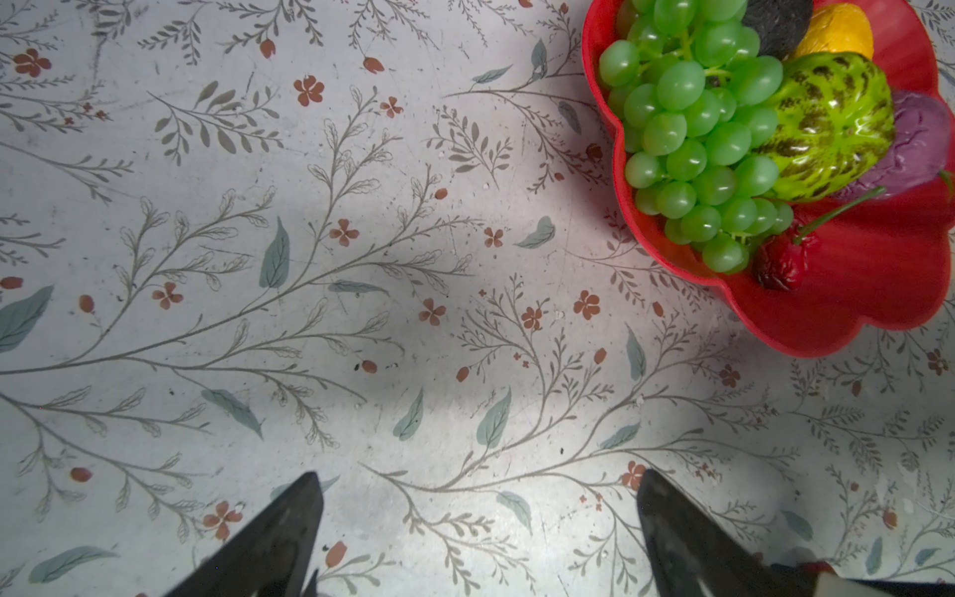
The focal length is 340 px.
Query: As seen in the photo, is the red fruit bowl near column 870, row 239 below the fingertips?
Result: no
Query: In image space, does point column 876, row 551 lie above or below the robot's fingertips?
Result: below
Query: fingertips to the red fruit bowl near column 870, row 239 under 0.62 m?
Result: yes
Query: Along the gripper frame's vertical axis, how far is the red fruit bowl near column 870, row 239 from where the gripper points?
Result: up: 0.023 m
